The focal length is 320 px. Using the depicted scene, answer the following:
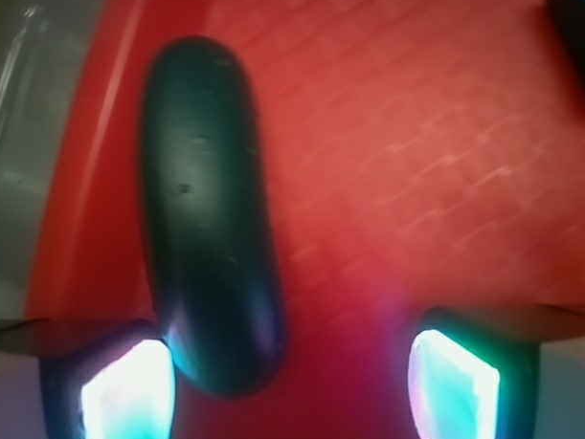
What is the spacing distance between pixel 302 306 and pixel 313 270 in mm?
11

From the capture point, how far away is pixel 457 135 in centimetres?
8.3

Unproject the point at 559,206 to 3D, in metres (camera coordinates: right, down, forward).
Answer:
(0.070, -0.004, 0.079)

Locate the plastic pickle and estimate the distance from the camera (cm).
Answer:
(207, 216), 6.8 cm

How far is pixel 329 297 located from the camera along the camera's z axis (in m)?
0.09

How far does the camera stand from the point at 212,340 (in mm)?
70

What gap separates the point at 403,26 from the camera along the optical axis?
0.277 ft

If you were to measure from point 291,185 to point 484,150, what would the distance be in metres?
0.05

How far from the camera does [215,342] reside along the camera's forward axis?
0.07 meters

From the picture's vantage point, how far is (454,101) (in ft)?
0.27

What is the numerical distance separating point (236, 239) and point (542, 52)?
94 mm

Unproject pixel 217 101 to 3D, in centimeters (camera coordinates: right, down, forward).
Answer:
(-1.7, -2.7, 7.1)

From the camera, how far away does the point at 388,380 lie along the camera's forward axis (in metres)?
0.09

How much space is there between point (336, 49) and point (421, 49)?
0.02 metres

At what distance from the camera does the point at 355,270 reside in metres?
0.09
